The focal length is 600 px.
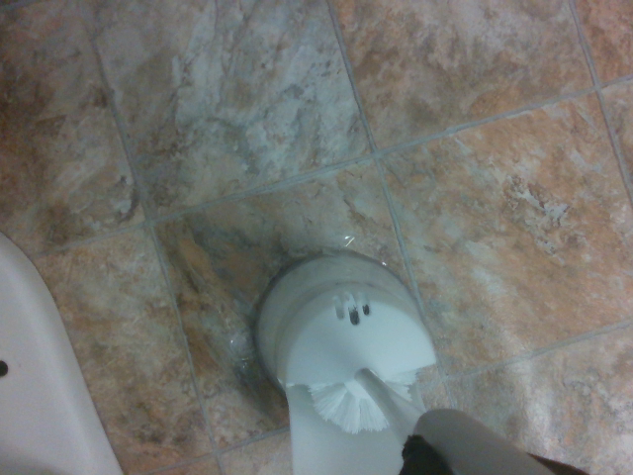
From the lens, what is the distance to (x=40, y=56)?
50.1cm

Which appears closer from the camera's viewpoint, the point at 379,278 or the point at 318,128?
the point at 379,278

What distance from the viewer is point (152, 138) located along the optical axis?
507 millimetres

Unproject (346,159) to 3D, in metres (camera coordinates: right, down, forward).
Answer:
(0.024, -0.062, 0.513)

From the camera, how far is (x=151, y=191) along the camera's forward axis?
0.507 metres

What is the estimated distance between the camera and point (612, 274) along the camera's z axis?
51.7 centimetres

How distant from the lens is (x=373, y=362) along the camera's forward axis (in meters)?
0.318

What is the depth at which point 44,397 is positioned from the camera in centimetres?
48.0

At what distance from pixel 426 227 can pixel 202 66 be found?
0.768ft

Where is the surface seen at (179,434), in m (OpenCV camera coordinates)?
(-0.115, 0.168, 0.501)

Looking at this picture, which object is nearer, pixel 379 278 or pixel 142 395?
pixel 379 278

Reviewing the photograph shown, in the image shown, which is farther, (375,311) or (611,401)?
(611,401)

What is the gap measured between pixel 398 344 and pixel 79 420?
29.5 cm

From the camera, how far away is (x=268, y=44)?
0.511 metres

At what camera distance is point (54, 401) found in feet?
1.576

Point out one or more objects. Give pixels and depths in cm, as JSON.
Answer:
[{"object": "holder", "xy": [341, 321], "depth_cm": 33.3}]

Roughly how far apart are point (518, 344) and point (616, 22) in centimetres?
29.1

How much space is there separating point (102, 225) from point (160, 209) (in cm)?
4.9
